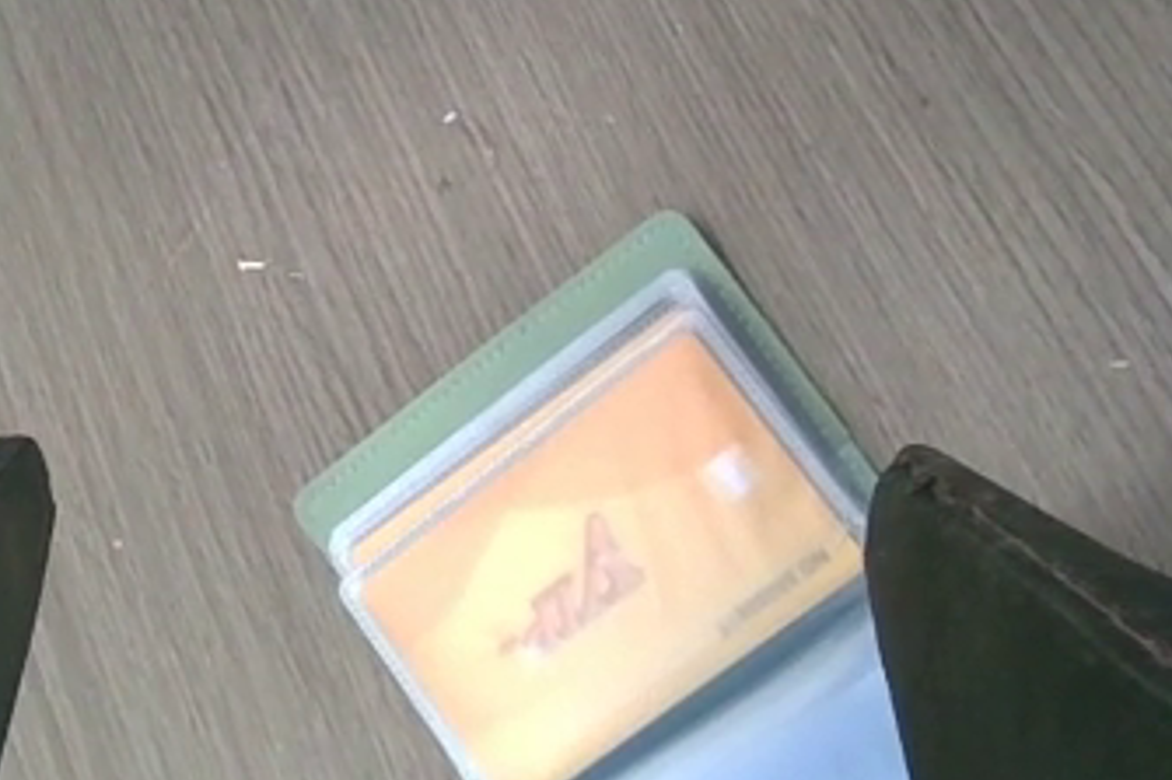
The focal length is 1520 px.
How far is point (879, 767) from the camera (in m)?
0.270
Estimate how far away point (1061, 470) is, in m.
0.274
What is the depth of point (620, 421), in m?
0.287
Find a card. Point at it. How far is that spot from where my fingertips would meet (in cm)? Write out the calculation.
Where the fingertips would meet: pixel (444, 479), depth ≈ 14.9 cm
Card: pixel (582, 582), depth ≈ 28.7 cm
Forward = object depth − fingertip depth = 28.7 − 14.9 = 13.8 cm
Right of the fingertips ≈ 2.3 cm
Down from the fingertips ≈ 3.6 cm
Distance = √(forward² + right² + down²) = √(13.8² + 2.3² + 3.6²) = 14.4 cm
